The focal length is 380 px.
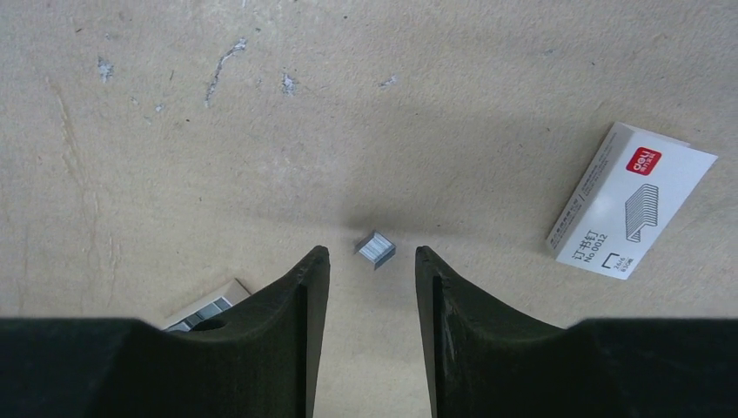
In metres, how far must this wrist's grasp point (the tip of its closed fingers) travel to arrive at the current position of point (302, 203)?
0.038

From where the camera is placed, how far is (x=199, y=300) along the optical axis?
192 millimetres

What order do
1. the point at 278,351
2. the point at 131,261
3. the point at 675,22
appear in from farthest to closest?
the point at 131,261, the point at 675,22, the point at 278,351

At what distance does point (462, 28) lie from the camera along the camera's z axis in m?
0.126

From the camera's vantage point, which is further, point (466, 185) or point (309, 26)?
point (466, 185)

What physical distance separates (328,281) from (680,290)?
15.6cm

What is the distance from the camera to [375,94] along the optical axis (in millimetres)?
138

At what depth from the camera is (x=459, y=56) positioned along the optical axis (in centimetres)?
13.0

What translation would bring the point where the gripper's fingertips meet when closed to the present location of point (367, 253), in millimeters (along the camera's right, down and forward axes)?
(-2, 2, 19)

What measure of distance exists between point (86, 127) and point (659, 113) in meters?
0.221

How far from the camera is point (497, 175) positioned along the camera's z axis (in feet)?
0.488

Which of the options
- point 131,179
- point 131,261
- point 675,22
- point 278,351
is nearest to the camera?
point 278,351

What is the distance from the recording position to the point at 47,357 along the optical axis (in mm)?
32

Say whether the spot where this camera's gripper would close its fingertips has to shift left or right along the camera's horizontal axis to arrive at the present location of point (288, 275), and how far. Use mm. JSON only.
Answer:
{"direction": "left", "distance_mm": 23}

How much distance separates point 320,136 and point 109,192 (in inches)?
4.03

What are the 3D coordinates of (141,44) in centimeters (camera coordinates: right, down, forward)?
(-8.6, -6.2, 13.7)

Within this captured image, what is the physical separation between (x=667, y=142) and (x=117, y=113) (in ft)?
0.660

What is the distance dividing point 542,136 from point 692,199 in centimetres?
6.7

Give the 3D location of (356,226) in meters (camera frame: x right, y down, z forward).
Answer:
(-0.009, 0.005, 0.165)

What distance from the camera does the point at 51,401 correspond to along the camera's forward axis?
0.030 meters

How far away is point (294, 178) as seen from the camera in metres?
0.157

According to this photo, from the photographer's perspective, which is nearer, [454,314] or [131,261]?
[454,314]

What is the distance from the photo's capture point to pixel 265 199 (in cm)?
16.3

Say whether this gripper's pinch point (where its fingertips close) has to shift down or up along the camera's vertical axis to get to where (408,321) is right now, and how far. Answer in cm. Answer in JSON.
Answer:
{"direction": "down", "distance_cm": 3.8}

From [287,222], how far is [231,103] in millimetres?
54

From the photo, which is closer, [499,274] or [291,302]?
[291,302]

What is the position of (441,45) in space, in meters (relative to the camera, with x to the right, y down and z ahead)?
(0.022, -0.058, 0.129)
